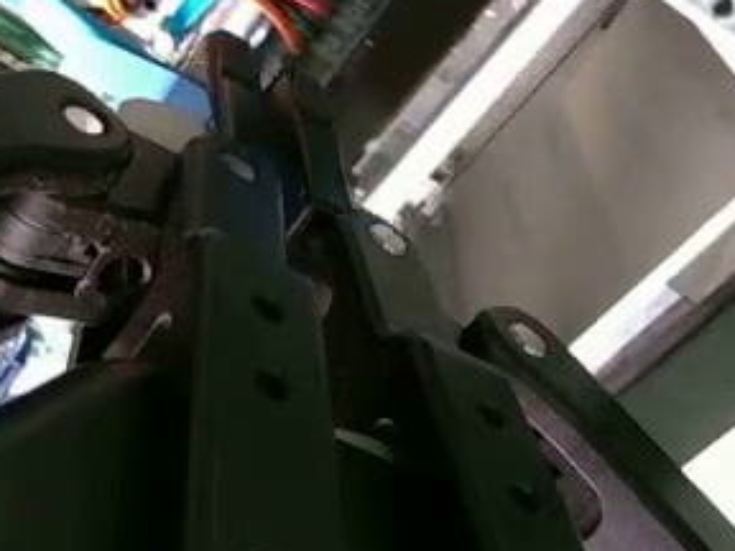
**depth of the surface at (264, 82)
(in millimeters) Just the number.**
155

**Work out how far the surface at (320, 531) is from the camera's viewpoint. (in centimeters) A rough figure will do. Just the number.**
7

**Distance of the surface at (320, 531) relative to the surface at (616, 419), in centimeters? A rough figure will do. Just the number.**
6

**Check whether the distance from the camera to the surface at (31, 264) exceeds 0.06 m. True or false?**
true

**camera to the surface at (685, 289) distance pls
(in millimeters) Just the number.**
170

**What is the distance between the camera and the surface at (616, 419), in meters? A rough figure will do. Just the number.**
0.12

